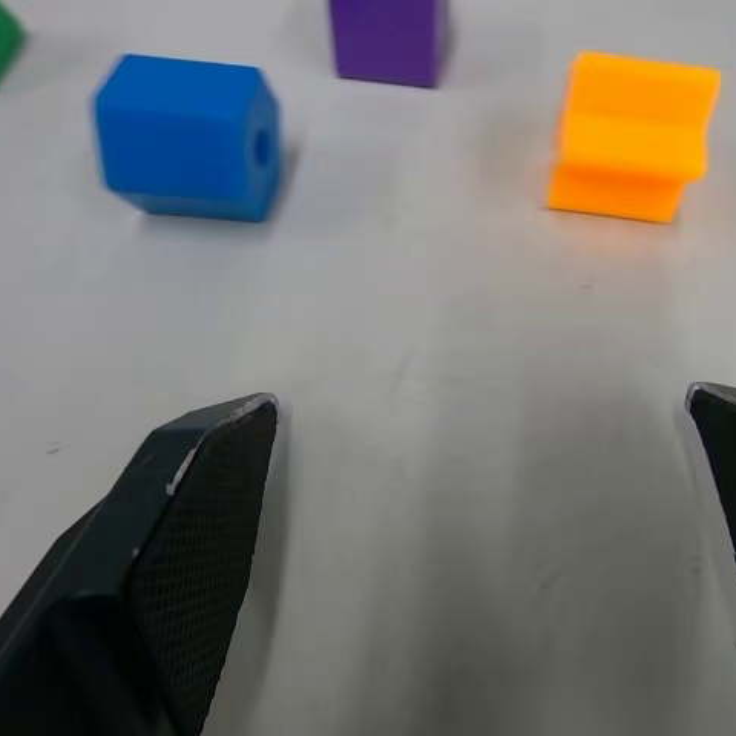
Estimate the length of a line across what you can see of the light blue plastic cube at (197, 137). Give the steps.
True span ≈ 3.7 cm
Opposite edges: (97, 130), (279, 144)
Span in the image = √((279 - 97)² + (144 - 130)²) = 183 px
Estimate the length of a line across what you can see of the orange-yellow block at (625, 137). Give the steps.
True span ≈ 3.1 cm
Opposite edges: (560, 127), (706, 150)
Span in the image = √((706 - 560)² + (150 - 127)²) = 148 px
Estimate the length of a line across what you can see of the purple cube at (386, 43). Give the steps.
True span ≈ 3.0 cm
Opposite edges: (335, 43), (445, 43)
Span in the image = 445 - 335 = 110 px
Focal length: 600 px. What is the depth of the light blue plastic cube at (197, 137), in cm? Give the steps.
Depth = focal length · true span / span in the image = 600 · 3.7 / 183 = 12.1 cm
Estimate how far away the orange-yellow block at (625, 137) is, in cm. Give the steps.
Depth = focal length · true span / span in the image = 600 · 3.1 / 148 = 12.6 cm
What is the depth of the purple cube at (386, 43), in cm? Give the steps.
Depth = focal length · true span / span in the image = 600 · 3.0 / 110 = 16.4 cm
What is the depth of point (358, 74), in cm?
16.6
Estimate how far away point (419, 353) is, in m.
0.120
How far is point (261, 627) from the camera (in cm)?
9.2
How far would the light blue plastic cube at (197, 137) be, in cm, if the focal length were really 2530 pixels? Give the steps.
Depth = focal length · true span / span in the image = 2530 · 3.7 / 183 = 51.2 cm
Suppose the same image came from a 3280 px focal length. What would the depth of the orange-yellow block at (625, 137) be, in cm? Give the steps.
Depth = focal length · true span / span in the image = 3280 · 3.1 / 148 = 68.7 cm
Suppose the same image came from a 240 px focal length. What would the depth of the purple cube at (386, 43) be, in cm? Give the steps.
Depth = focal length · true span / span in the image = 240 · 3.0 / 110 = 6.5 cm
